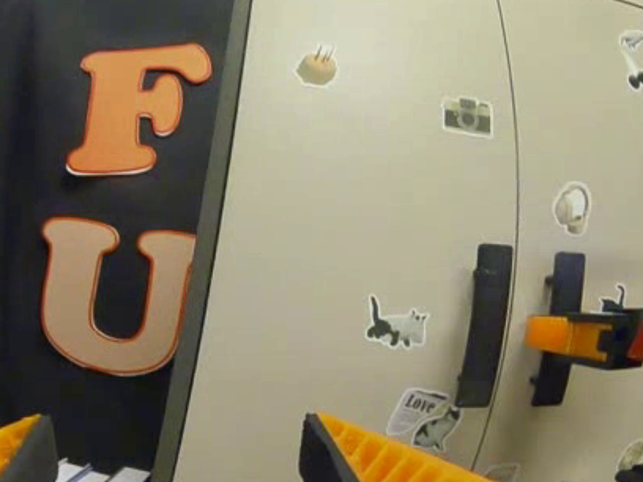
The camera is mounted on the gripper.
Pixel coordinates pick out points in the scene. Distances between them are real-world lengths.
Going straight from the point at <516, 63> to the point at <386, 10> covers 13.8 cm.
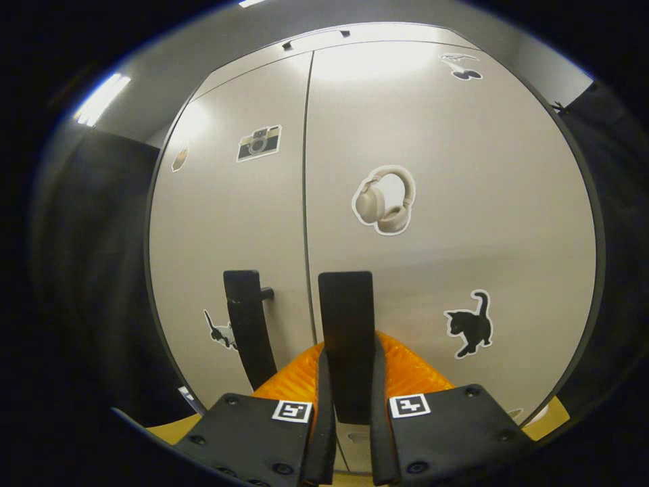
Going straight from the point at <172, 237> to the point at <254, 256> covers 12.4 cm.
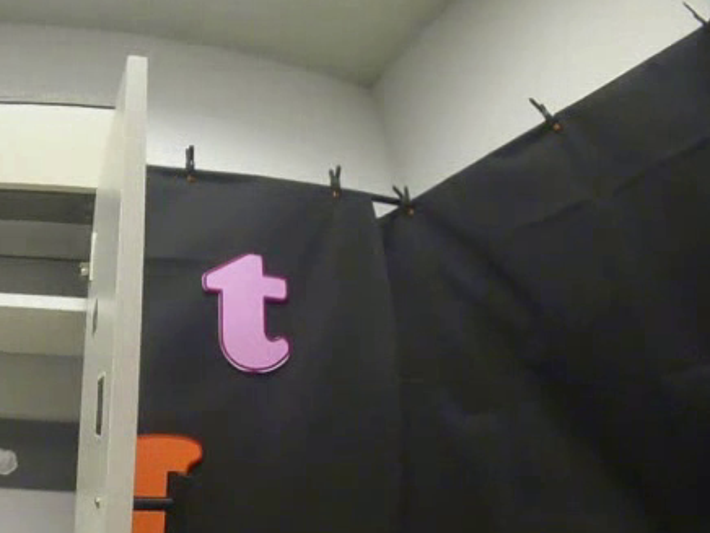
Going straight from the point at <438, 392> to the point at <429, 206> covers 55.5 cm.
